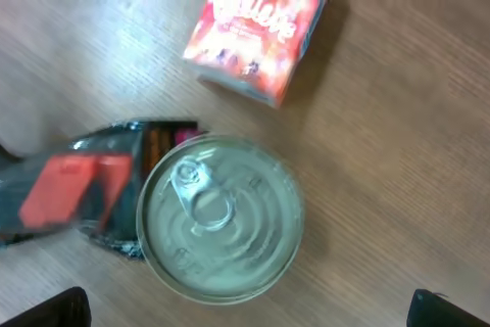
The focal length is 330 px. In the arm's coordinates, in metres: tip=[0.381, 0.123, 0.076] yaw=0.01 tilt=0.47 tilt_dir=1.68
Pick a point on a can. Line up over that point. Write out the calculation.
Can: pixel (222, 205)
Spot straight below the gripper: (255, 263)
Offset right in the image ~ -0.016 m
Offset up in the image ~ 0.026 m
Image right, in the arm's axes = (cos(yaw), sin(yaw)) = (cos(0.01), sin(0.01)) = (1.000, 0.010)
Image up, in the arm's axes = (-sin(yaw), cos(yaw)) = (-0.010, 1.000)
Move = offset right * image right + offset up * image up = -0.016 * (1.000, 0.010) + 0.026 * (-0.010, 1.000) = (-0.016, 0.026) m
Goal = tip + move = (0.381, 0.123) + (-0.016, 0.026) = (0.365, 0.149) m
Length of the move = sqrt((-0.016)**2 + 0.026**2) = 0.031 m
Lined up before the move (within 0.02 m)? 0.031 >= 0.02, so no
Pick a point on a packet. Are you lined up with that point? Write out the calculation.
Packet: pixel (250, 37)
Spot straight below the gripper: (255, 263)
Offset right in the image ~ -0.003 m
Offset up in the image ~ 0.104 m
Image right, in the arm's axes = (cos(yaw), sin(yaw)) = (cos(0.01), sin(0.01)) = (1.000, 0.010)
Image up, in the arm's axes = (-sin(yaw), cos(yaw)) = (-0.010, 1.000)
Move = offset right * image right + offset up * image up = -0.003 * (1.000, 0.010) + 0.104 * (-0.010, 1.000) = (-0.004, 0.104) m
Goal = tip + move = (0.381, 0.123) + (-0.004, 0.104) = (0.377, 0.227) m
Length of the move = sqrt((-0.004)**2 + 0.104**2) = 0.104 m
Lined up (within 0.02 m)? 0.104 >= 0.02, so no
